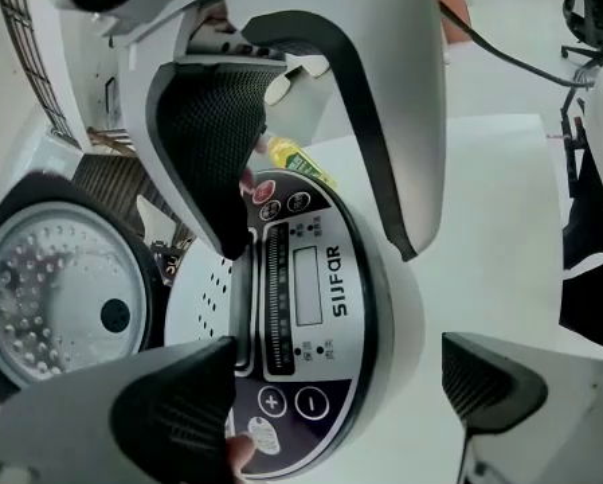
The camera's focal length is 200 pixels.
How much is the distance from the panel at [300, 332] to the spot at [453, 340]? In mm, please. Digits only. 69
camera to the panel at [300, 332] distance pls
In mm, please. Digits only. 91
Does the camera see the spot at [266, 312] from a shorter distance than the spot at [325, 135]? yes
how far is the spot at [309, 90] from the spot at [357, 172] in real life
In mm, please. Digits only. 2050
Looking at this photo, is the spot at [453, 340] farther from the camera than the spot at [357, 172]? no
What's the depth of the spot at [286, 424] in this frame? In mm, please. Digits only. 78
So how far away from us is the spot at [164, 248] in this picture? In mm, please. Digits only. 961
